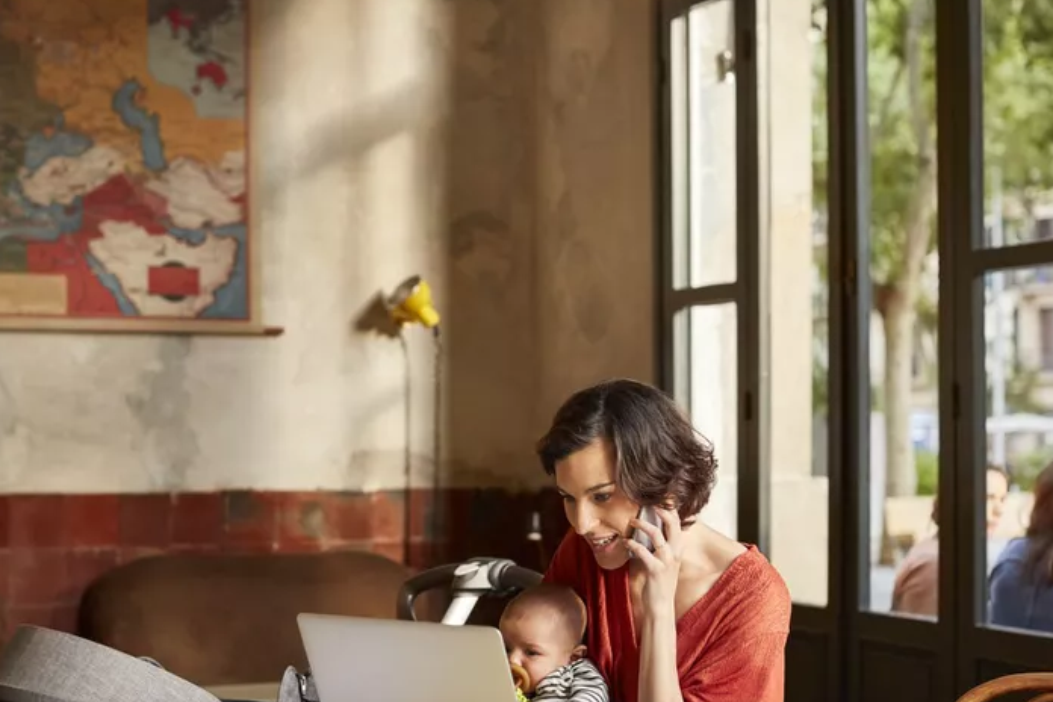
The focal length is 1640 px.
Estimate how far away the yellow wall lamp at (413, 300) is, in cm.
605.1
